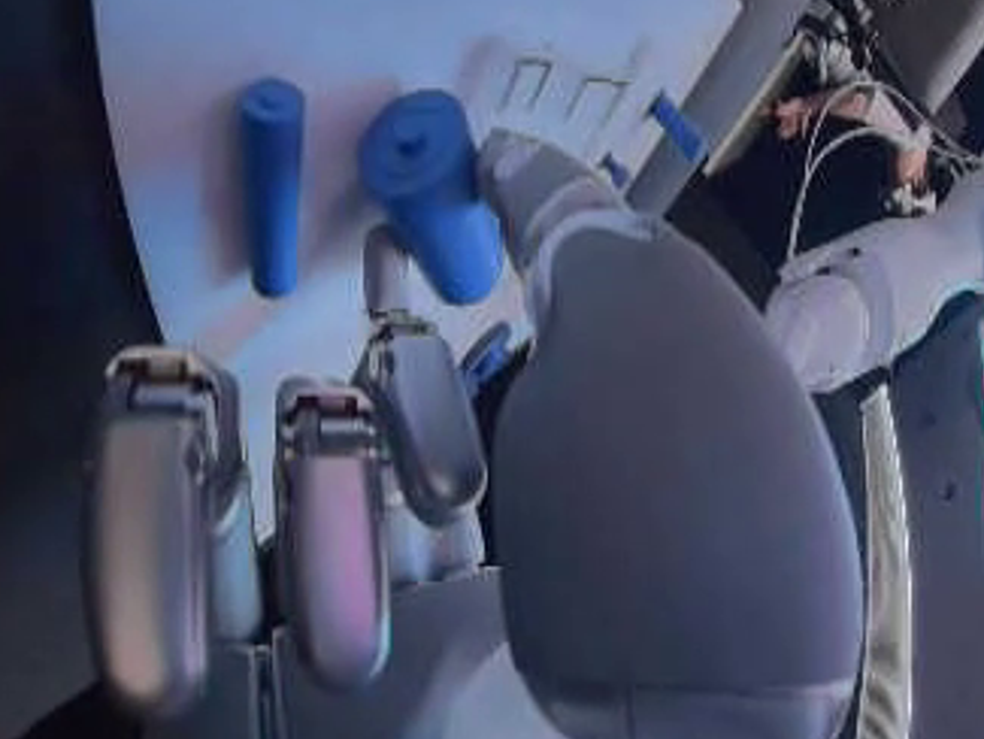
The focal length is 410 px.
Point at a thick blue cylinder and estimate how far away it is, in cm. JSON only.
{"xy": [270, 113], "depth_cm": 7.4}
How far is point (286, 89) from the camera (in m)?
0.078
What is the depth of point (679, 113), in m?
0.233
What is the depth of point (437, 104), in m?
0.114
